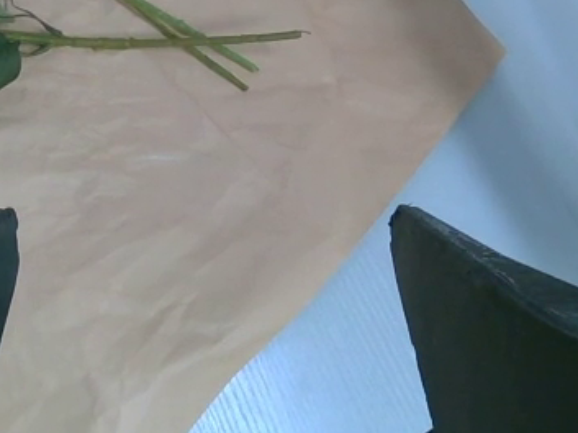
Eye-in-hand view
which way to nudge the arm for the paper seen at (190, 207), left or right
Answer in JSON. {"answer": "left"}
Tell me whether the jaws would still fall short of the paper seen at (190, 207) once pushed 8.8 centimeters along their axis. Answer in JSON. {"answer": true}
